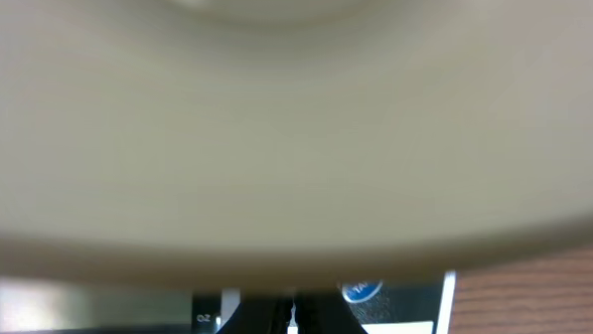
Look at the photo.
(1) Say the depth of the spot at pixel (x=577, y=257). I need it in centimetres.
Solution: Maybe 14.4 cm.
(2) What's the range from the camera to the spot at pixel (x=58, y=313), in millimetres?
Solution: Depth: 89 mm.
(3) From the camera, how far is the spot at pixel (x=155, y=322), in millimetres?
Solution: 94 mm.
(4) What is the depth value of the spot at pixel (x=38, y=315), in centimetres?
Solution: The camera is 8.8 cm from the spot at pixel (x=38, y=315).
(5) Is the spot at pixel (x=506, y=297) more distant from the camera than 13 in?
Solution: no
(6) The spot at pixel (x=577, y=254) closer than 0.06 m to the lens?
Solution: no
